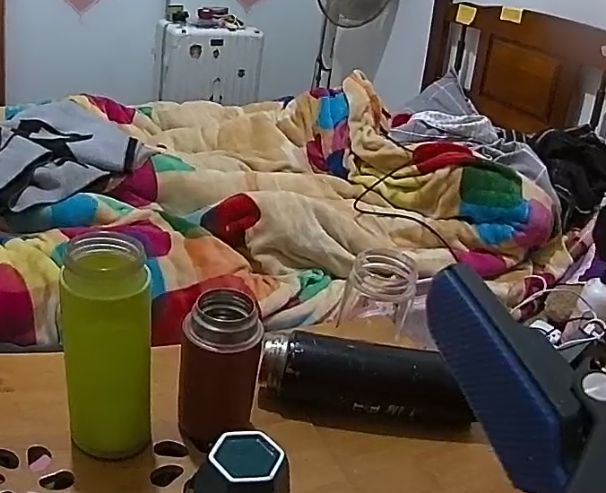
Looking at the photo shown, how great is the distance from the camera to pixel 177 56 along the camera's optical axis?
5.805ft

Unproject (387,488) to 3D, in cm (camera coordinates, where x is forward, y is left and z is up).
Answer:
(41.0, -7.3, -19.6)

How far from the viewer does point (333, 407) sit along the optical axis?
0.49 meters

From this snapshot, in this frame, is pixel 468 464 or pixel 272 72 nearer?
pixel 468 464

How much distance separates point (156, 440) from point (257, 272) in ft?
1.48

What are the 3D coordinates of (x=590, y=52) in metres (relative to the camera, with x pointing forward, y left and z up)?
(1.265, -0.788, 0.454)

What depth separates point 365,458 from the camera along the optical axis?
0.44 m

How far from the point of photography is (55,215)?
2.567ft

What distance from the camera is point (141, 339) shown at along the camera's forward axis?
35.1 cm

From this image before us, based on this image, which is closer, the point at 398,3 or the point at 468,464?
the point at 468,464

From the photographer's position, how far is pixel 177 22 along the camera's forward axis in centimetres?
183.3

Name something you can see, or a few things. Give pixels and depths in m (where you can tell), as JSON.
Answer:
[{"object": "colourful quilt", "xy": [110, 196]}, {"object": "black flask", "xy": [367, 381], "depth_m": 0.456}, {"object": "clear jar", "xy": [375, 286]}, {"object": "brown bottle", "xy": [220, 364], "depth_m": 0.383}, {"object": "green bottle", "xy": [106, 347], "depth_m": 0.338}]

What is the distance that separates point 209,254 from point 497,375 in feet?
2.25

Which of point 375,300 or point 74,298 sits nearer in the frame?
point 74,298

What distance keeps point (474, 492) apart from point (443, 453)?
5.0 cm

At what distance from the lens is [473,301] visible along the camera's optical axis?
11.4cm

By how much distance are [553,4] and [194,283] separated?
1288 millimetres

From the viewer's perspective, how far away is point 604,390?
0.09 m
